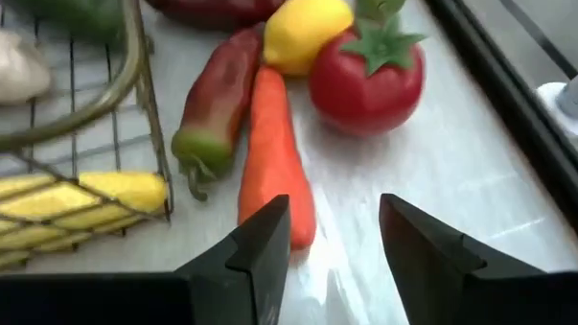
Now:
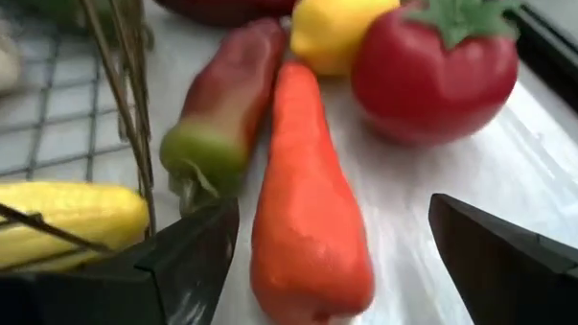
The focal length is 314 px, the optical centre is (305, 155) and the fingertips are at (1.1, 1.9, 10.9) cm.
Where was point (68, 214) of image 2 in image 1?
[118, 193]
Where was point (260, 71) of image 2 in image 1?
[240, 81]
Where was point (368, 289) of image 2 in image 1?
[310, 236]
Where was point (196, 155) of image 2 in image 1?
[197, 150]
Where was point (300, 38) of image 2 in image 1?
[270, 53]
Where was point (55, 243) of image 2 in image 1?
[121, 212]
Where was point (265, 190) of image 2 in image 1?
[246, 175]
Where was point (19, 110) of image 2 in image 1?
[54, 112]
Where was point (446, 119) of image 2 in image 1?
[372, 121]
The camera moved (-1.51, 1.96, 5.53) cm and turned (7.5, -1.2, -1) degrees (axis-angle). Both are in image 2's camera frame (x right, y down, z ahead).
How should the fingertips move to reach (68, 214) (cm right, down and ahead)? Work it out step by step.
Match in image 1: (118, 193)
Lens distortion: small
Corrected for the turn = (118, 193) rotated by (-7.5, 1.2, 1) degrees = (121, 232)
Shift in x = 121 - 68 = 53 px
Pixels from centre = 121 - 305 = -184 px
Depth = (focal length · move right - pixels from centre · move ahead) / shift = (314 · (-1.51) - (-184) · 5.53) / 53 = (-474.14 - (-1017.52)) / 53 = 543.38 / 53 = 10.3 cm
Right of the camera = (x - centre x) · depth / focal length = (68 - 305) · 10.3 / 314 = -7.8 cm
Down from the camera = (y - centre y) · depth / focal length = (214 - 155) · 10.3 / 314 = 1.9 cm
From the fingertips = (right, down, depth) - fingertips = (-7.8, 1.9, 10.3) - (1.1, 1.9, 10.9) = (-8.9, 0.0, -0.6) cm
Between the fingers? no
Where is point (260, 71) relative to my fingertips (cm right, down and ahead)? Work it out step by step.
Match in image 1: (240, 81)
Lens distortion: small
Corrected for the turn = (240, 81) rotated by (-7.5, 1.2, 1) degrees = (249, 123)
Shift in y = 123 - 71 = 52 px
Pixels from centre = 123 - 155 = -32 px
Depth = (focal length · move down - pixels from centre · move ahead) / shift = (314 · 1.96 - (-32) · 5.53) / 52 = (615.44 - (-176.96)) / 52 = 792.4 / 52 = 15.2 cm
Right of the camera = (x - centre x) · depth / focal length = (260 - 305) · 15.2 / 314 = -2.2 cm
Down from the camera = (y - centre y) · depth / focal length = (71 - 155) · 15.2 / 314 = -4.1 cm
From the fingertips = (right, down, depth) - fingertips = (-2.2, -4.1, 15.2) - (1.1, 1.9, 10.9) = (-3.3, -6.0, 4.3) cm
Between the fingers? no
